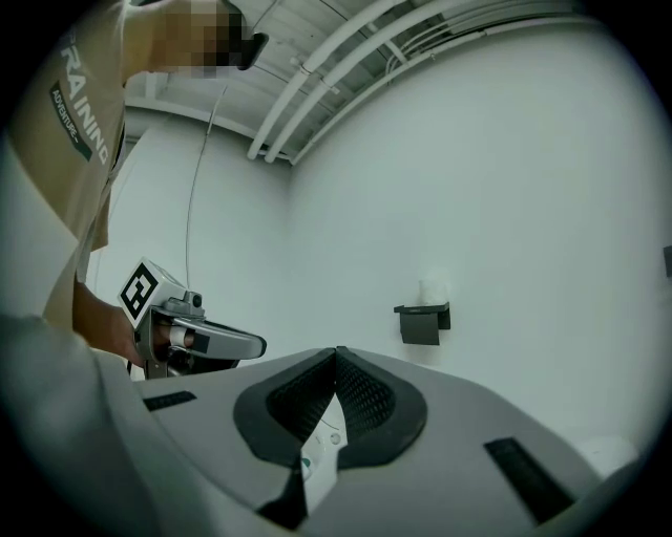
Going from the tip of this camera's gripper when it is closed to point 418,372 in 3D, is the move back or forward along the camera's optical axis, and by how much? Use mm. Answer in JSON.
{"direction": "back", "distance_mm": 36}

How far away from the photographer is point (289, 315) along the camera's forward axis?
1.27 metres

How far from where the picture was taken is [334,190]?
1.01 meters

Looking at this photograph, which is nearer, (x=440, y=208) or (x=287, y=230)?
(x=440, y=208)

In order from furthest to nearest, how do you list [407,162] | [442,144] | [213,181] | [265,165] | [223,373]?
[265,165] > [213,181] > [407,162] > [442,144] > [223,373]

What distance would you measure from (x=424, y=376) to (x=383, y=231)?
0.70 metres

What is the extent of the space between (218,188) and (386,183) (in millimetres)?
1335

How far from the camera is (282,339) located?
3.918ft

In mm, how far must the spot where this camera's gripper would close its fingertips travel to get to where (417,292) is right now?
557

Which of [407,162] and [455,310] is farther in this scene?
[407,162]

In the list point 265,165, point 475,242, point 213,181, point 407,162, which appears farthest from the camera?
point 265,165

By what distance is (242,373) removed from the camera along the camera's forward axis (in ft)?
0.21

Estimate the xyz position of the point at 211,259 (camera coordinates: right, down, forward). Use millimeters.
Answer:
(-908, -60, 979)

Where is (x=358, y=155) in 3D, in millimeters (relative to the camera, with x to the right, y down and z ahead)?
(138, -705, 870)

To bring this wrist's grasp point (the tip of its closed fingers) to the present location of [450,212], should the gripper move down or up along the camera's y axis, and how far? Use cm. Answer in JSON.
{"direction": "up", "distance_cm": 25.7}

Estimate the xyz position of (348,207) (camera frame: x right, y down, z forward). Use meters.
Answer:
(0.068, -0.357, 0.893)

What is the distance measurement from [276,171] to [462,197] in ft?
5.71

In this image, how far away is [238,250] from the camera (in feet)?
3.71

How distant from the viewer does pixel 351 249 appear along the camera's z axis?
2.769ft

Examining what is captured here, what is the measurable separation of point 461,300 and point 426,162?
22.89 inches

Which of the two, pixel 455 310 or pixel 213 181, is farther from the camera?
pixel 213 181

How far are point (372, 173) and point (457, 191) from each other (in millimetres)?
462

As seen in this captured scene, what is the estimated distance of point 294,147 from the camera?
1359 millimetres

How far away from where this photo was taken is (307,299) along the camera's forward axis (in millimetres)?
1096

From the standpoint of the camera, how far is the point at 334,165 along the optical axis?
1.04m

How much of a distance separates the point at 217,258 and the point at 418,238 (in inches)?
50.11

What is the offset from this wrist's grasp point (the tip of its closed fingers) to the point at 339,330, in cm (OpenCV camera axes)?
(2.4, 29.6, 73.3)
